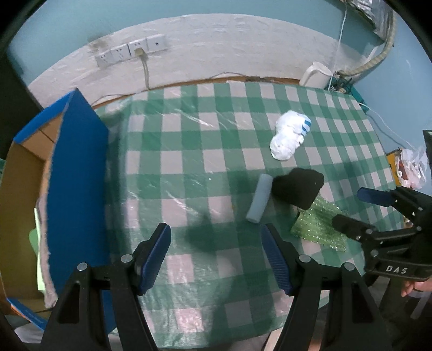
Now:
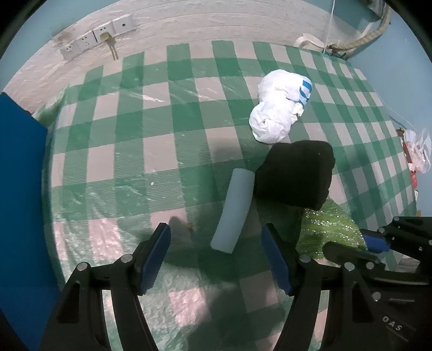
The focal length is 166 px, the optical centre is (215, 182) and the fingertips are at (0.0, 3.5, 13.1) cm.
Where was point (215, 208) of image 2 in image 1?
[249, 196]
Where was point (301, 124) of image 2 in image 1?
[303, 148]
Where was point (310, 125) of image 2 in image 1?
[309, 149]
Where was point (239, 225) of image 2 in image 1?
[263, 206]
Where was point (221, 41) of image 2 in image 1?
[251, 81]
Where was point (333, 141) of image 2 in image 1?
[325, 160]
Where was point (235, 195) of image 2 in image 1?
[261, 190]
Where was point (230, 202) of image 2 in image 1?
[257, 194]
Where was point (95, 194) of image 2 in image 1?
[168, 182]
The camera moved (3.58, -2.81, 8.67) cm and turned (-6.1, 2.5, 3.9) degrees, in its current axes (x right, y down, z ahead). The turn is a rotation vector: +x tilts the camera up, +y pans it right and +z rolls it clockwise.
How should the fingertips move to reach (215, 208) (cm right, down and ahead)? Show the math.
In image 1: (249, 196)
Lens distortion: small
With the camera's turn undone = (249, 196) rotated by (6.1, -2.5, -3.9) degrees = (242, 176)
Disparity in y = 176 - 208 = -32 px
Pixels from centre = 176 - 182 = -6 px
Depth = (focal length · move down - pixels from centre · move ahead) / disparity = (166 · (-2.81) - (-6) · 8.67) / (-32) = (-466.46 - (-52.02)) / (-32) = -414.44 / (-32) = 13.0 cm
Right of the camera = (x - centre x) · depth / focal length = (215 - 215) · 13.0 / 166 = 0.0 cm
Down from the camera = (y - centre y) · depth / focal length = (208 - 182) · 13.0 / 166 = 2.0 cm
Offset = (right, down, depth) - fingertips = (0.0, 2.0, 13.0) - (0.0, 3.5, 13.1) = (0.0, -1.5, -0.1) cm
Is that point where the fingertips would close? maybe
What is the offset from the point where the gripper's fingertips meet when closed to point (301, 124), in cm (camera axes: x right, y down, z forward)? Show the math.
In image 1: (303, 148)
Lens distortion: too large to triangulate
Depth ≈ 17.2 cm
Right of the camera ≈ 10.5 cm
Down from the camera ≈ -6.9 cm
Offset = (right, down, depth) - fingertips = (10.5, -6.9, 17.2) - (0.0, 3.5, 13.1) = (10.5, -10.4, 4.1) cm
Is that point where the fingertips would close? no
